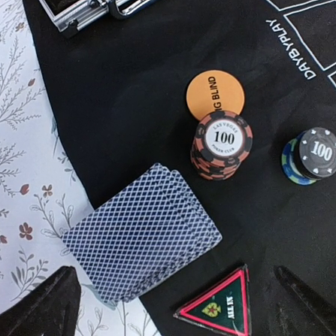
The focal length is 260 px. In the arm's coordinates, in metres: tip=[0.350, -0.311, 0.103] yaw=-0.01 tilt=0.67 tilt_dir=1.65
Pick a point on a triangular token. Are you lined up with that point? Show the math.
Triangular token: pixel (222, 309)
Going straight down, the gripper lands at: (179, 252)
Error right in the picture ≈ 0.033 m
Error up in the picture ≈ -0.051 m
Picture right, in the arm's axes = (cos(yaw), sin(yaw)) = (cos(-0.01), sin(-0.01)) = (1.000, -0.010)
Picture up, in the arm's axes = (-sin(yaw), cos(yaw)) = (0.010, 1.000)
Move = error right × picture right + error up × picture up = 0.033 × (1.000, -0.010) + (-0.051) × (0.010, 1.000) = (0.032, -0.051) m
Target = tip + move = (0.350, -0.311) + (0.032, -0.051) = (0.382, -0.362) m
Distance to move = √(0.032² + (-0.051)²) = 0.060 m
Lined up (within 0.02 m)? 0.060 ≥ 0.02, so no
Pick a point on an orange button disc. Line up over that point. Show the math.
Orange button disc: pixel (215, 95)
Going straight down, the gripper lands at: (179, 252)
Error right in the picture ≈ 0.029 m
Error up in the picture ≈ 0.122 m
Picture right, in the arm's axes = (cos(yaw), sin(yaw)) = (cos(-0.01), sin(-0.01)) = (1.000, -0.010)
Picture up, in the arm's axes = (-sin(yaw), cos(yaw)) = (0.010, 1.000)
Move = error right × picture right + error up × picture up = 0.029 × (1.000, -0.010) + 0.122 × (0.010, 1.000) = (0.030, 0.122) m
Target = tip + move = (0.350, -0.311) + (0.030, 0.122) = (0.380, -0.189) m
Distance to move = √(0.030² + 0.122²) = 0.126 m
Already lined up (within 0.02 m)? 0.126 ≥ 0.02, so no
